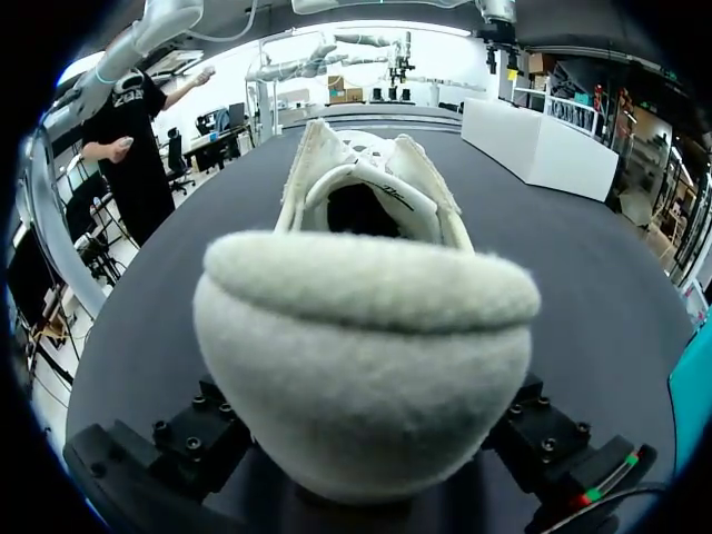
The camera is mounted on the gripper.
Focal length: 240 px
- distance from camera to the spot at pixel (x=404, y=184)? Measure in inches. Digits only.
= 3.4
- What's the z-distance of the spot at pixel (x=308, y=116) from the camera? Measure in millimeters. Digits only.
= 1278
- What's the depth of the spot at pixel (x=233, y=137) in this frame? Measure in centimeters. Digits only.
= 148.4
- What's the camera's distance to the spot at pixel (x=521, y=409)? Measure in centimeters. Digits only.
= 5.7
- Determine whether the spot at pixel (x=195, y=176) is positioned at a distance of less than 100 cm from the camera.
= Nope.
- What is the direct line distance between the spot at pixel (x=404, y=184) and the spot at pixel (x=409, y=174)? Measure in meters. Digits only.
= 0.013
